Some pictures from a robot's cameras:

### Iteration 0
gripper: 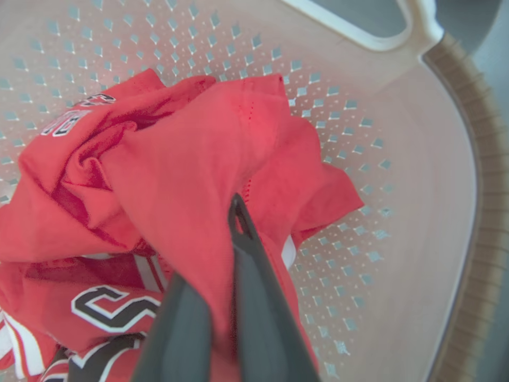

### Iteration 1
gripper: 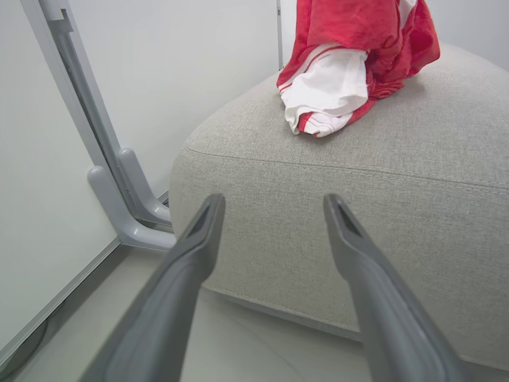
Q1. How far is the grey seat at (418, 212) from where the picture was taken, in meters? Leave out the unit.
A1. 0.218

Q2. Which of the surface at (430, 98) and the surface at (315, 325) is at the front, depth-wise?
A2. surface at (430, 98)

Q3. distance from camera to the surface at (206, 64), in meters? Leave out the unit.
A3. 0.808

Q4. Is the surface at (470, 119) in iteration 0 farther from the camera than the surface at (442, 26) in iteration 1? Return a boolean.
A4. false

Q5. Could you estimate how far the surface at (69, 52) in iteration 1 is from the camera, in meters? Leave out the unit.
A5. 0.448

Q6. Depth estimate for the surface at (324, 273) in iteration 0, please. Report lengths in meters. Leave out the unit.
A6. 0.163

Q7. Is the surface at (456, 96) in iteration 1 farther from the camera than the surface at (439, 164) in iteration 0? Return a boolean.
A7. true

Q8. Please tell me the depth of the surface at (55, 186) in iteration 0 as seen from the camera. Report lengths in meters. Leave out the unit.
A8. 0.126

